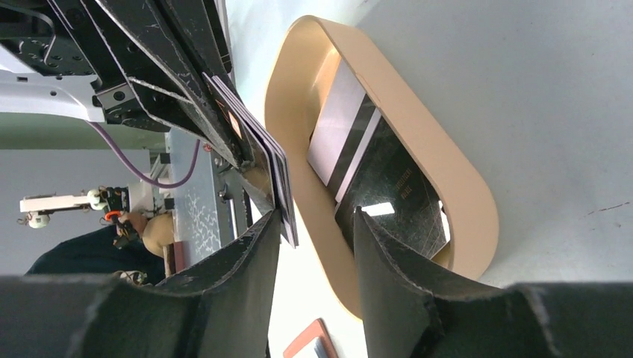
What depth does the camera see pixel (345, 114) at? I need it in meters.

0.209 m

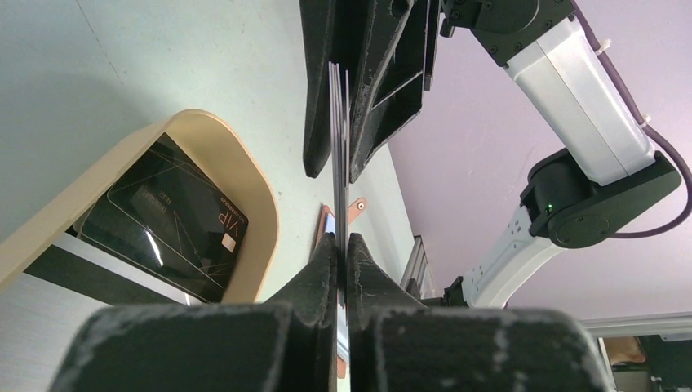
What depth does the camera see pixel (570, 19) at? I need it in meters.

0.250 m

